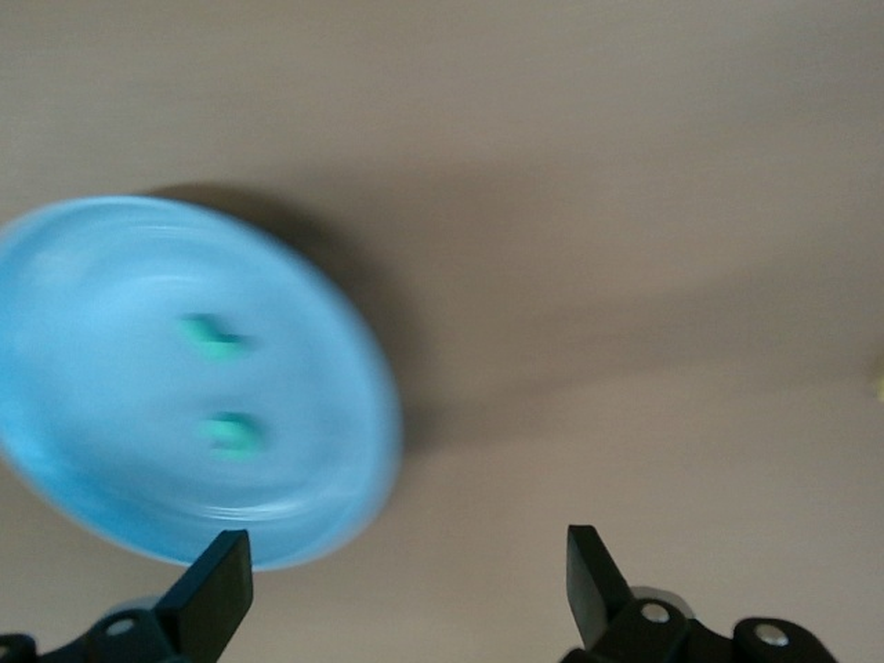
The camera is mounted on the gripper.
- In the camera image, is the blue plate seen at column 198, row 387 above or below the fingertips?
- Above.
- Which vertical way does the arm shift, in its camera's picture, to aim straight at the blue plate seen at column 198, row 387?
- Up.
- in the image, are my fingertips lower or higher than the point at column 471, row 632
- Higher.
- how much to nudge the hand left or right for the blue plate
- Left: 11.1 centimeters.
